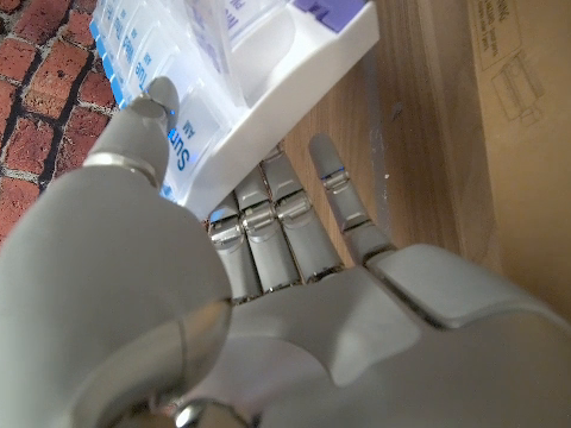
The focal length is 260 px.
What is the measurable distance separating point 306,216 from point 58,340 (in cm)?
9.5

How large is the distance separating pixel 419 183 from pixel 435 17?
155 mm

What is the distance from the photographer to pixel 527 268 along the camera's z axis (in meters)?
0.139

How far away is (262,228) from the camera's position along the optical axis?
117 millimetres

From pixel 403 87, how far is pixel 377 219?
0.444ft

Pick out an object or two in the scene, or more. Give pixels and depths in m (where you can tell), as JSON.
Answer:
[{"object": "labelled lids", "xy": [192, 131]}, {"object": "cardboard packing box", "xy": [551, 142], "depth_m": 0.138}]

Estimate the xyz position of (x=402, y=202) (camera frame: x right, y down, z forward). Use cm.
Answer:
(11.7, -1.0, 29.1)

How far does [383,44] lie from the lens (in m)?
0.357

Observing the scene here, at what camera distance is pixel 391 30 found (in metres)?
0.347

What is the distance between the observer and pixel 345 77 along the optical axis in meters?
0.423

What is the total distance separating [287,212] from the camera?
0.119 metres

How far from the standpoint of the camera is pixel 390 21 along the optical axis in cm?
35.1

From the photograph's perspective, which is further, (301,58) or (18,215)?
(18,215)

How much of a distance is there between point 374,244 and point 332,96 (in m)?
0.378

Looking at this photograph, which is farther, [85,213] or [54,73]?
[54,73]

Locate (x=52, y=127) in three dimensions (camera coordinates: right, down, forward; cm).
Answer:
(-39.4, -13.5, 40.0)

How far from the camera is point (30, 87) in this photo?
0.398m

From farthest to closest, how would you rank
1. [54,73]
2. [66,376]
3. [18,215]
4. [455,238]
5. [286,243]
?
[54,73] > [18,215] > [455,238] > [286,243] > [66,376]
